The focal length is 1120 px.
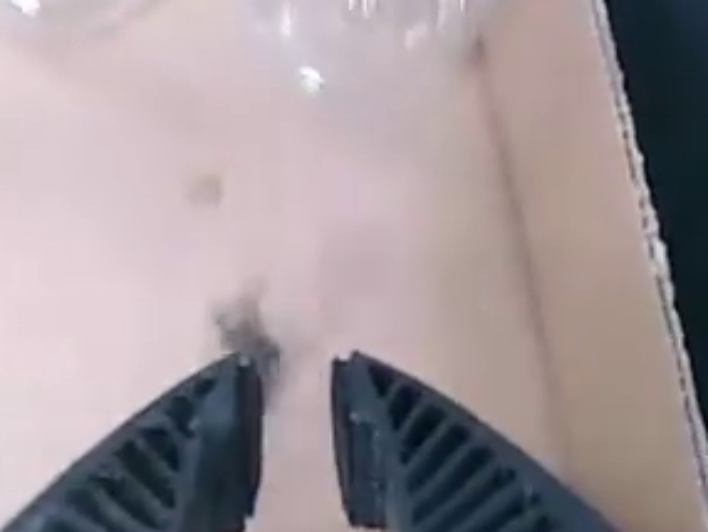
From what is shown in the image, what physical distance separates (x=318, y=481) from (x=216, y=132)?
5.8 centimetres

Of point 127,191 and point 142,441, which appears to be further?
point 127,191

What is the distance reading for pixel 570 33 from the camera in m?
0.150

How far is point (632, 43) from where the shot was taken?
0.622 feet

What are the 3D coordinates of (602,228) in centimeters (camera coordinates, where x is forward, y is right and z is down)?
(14.8, 3.3, -0.5)

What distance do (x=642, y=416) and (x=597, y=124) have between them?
0.126 ft

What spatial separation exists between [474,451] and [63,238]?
3.60 inches

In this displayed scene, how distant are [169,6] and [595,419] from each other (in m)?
0.094

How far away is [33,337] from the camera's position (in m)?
0.176

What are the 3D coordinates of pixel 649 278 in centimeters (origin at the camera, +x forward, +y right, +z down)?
(13.7, 3.6, 0.2)

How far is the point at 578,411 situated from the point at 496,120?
0.162 feet

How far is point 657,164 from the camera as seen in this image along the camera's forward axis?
0.609ft

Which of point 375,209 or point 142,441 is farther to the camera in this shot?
point 375,209

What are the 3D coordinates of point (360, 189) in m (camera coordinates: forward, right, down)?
(0.181, 0.001, -0.012)

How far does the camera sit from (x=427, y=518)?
0.104 meters

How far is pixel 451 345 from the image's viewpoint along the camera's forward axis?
0.177 metres

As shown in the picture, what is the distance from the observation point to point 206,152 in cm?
18.1

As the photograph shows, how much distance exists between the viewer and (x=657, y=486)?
143mm

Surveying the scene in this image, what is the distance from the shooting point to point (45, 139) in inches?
7.10

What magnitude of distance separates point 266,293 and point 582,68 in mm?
62

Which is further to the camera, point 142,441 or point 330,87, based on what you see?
point 330,87
